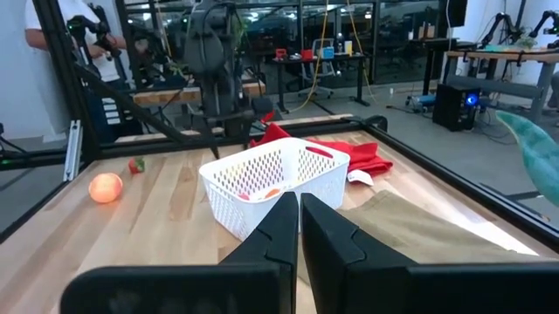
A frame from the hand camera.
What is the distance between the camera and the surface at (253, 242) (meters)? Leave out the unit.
0.07

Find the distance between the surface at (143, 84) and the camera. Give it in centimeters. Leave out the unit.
184

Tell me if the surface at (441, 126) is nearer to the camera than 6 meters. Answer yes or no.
Yes.

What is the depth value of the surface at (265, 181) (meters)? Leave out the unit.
0.51

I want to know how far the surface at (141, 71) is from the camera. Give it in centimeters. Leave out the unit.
189

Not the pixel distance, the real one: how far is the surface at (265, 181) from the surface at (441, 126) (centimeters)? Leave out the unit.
347

